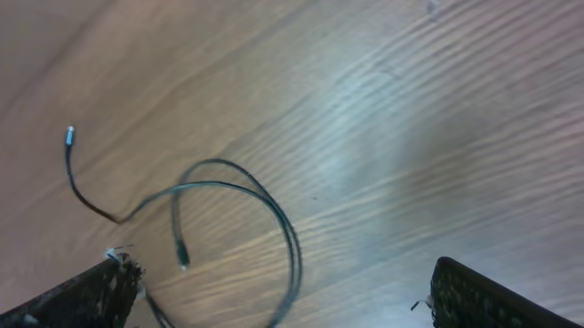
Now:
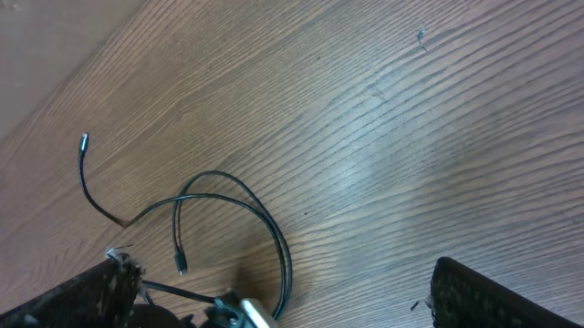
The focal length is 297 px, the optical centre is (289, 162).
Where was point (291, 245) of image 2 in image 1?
[300, 232]
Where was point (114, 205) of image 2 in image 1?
[107, 201]
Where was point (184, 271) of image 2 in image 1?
[187, 266]
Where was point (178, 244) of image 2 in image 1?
[179, 238]
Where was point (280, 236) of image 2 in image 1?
[287, 224]
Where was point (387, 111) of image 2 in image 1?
[397, 88]
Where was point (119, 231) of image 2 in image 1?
[114, 229]
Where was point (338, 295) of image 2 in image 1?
[351, 281]
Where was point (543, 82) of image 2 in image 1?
[560, 51]
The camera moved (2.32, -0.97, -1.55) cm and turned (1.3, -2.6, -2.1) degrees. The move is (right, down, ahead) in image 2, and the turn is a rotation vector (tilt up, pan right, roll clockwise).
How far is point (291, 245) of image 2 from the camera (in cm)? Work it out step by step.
In image 1: (300, 232)
Lens distortion: small
Without the rotation = (300, 232) rotated by (-1.3, 2.6, 2.1) degrees = (311, 240)
Shift in x = 311 - 291 = 20 px
Pixels from centre = 311 - 289 = 22 px
Depth = (focal length * move right - pixels from centre * move ahead) / shift = (297 * 2.32 - 22 * (-1.55)) / 20 = (689.04 - (-34.1)) / 20 = 723.14 / 20 = 36.2 cm
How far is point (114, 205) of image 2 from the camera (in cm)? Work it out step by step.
In image 1: (107, 201)
Lens distortion: small
Without the rotation = (107, 201) rotated by (-1.3, 2.6, 2.1) degrees = (123, 200)
Shift in x = 123 - 114 = 9 px, too small to triangulate
Estimated depth: about 47.1 cm
